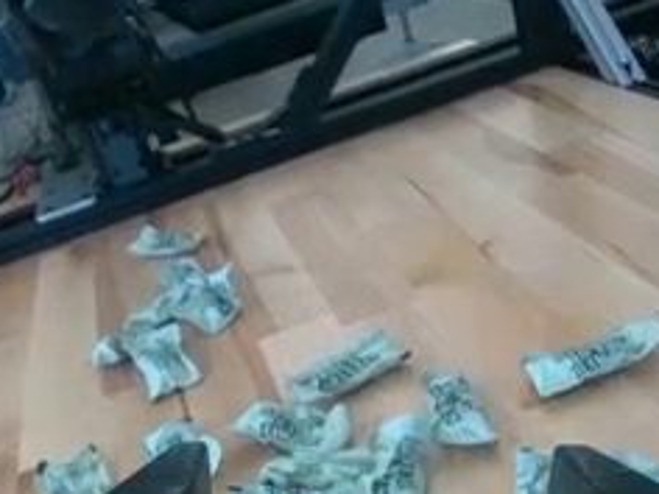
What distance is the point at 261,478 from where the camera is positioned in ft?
0.966

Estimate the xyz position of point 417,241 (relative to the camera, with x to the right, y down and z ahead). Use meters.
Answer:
(0.039, -0.002, 0.411)

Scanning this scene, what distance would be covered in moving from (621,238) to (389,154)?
0.165 m

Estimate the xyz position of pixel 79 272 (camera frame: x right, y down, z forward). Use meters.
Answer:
(-0.132, 0.014, 0.475)

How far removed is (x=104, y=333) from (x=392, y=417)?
0.164 metres

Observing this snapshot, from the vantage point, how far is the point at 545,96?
20.12 inches

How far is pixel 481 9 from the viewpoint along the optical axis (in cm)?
74.9

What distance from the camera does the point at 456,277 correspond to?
1.235 ft

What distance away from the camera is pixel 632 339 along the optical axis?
310 millimetres

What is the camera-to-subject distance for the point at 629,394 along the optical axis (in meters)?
0.289

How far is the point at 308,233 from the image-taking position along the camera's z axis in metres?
0.444

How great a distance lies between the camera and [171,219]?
502 mm

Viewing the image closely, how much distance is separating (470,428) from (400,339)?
2.52 inches

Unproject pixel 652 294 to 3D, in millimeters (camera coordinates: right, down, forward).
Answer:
(117, 18, 332)

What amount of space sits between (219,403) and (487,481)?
11.4 centimetres

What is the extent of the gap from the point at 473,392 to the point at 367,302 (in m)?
0.079

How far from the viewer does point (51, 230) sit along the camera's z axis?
20.80 inches

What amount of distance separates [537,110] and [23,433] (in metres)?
0.313
